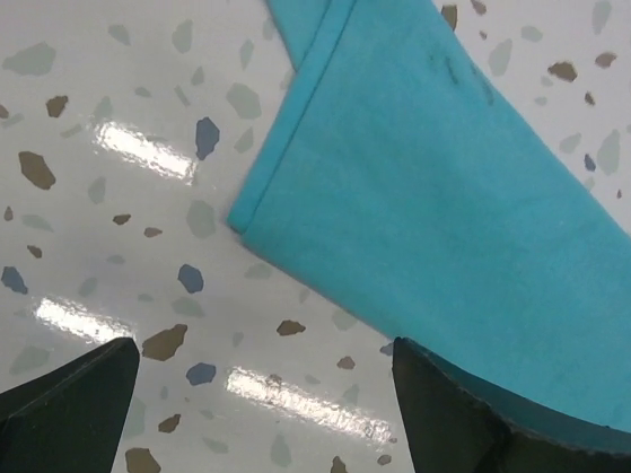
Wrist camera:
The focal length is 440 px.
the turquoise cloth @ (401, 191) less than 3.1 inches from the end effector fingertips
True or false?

False

